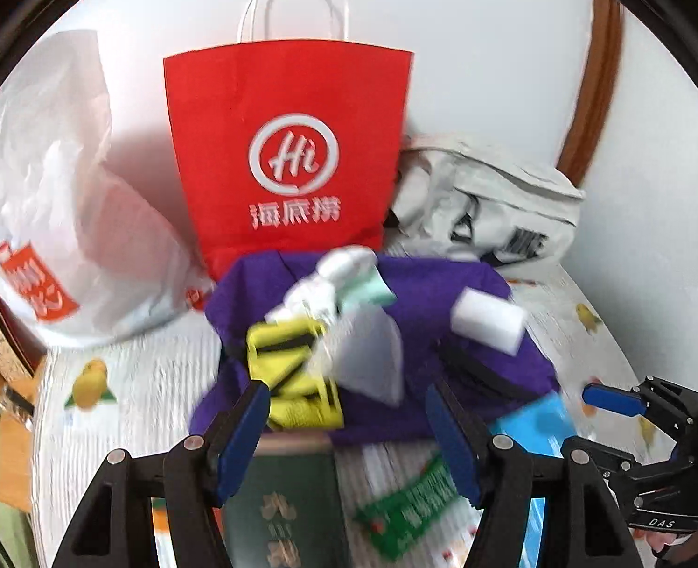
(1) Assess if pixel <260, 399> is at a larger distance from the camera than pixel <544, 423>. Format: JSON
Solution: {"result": false}
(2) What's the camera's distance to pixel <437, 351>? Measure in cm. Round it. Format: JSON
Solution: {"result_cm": 29}
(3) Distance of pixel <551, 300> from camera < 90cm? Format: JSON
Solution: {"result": true}
